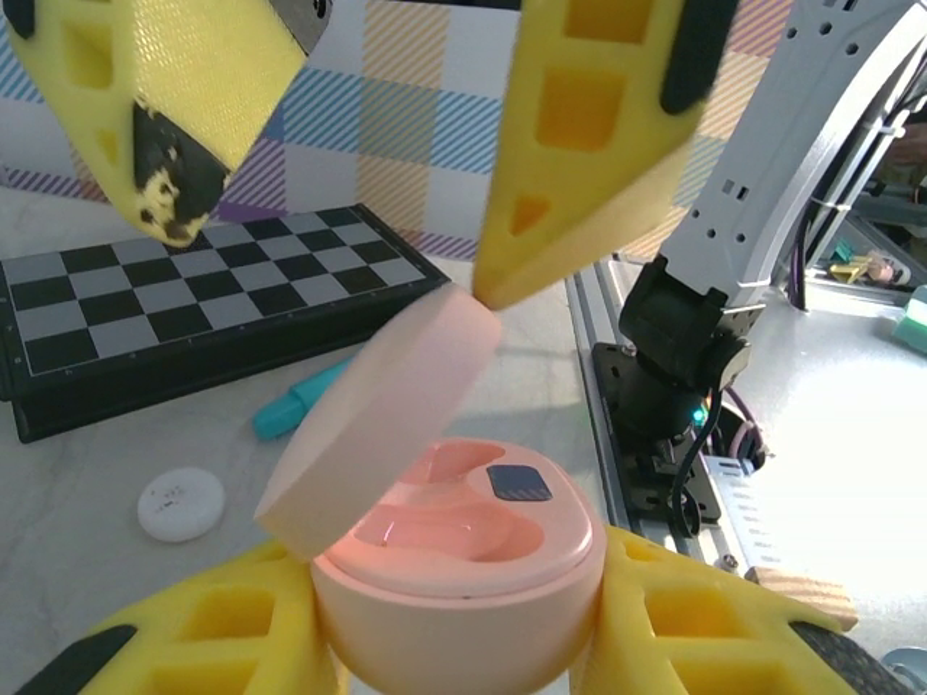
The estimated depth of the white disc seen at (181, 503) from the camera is 34.2 centimetres.
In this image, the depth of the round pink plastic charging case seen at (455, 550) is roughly 6.7 centimetres.
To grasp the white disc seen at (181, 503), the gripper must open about 4.9 centimetres.
